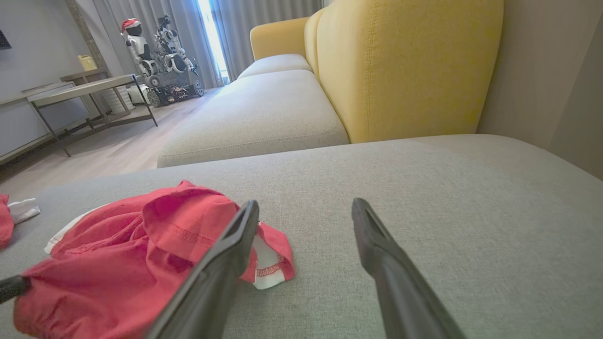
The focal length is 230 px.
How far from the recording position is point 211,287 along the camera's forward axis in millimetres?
66

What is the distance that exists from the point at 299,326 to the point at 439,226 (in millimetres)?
171

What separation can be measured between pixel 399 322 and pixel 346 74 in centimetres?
66.8

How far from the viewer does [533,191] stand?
26.7cm

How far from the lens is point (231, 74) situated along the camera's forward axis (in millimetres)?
3499

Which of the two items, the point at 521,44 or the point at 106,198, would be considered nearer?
the point at 106,198

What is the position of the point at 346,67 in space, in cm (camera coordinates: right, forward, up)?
(12.0, 60.8, 32.0)

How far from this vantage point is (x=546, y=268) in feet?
0.616

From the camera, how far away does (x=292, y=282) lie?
21.0 centimetres

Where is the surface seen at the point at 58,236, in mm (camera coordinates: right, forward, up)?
(-339, 308, -68)

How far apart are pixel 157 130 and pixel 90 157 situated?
0.539 metres

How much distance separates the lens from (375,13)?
1.492 ft

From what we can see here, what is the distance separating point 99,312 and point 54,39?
3.702 m

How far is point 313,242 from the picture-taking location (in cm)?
24.2

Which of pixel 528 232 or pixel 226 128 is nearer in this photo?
pixel 528 232

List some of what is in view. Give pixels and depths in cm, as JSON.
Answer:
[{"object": "garment", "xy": [141, 245], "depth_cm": 18.4}]

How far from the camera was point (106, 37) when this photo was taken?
296.3 cm

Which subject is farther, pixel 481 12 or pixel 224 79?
pixel 224 79
